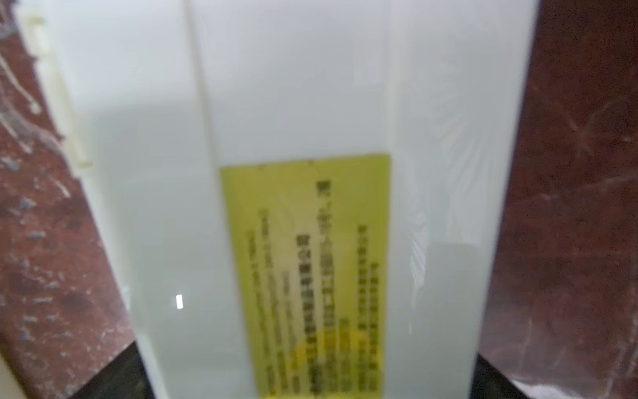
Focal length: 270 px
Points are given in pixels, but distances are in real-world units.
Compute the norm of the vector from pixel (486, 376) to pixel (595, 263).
6.3 cm
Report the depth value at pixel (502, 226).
9.4 cm.
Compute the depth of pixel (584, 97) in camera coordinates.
8.2 cm, roughly.
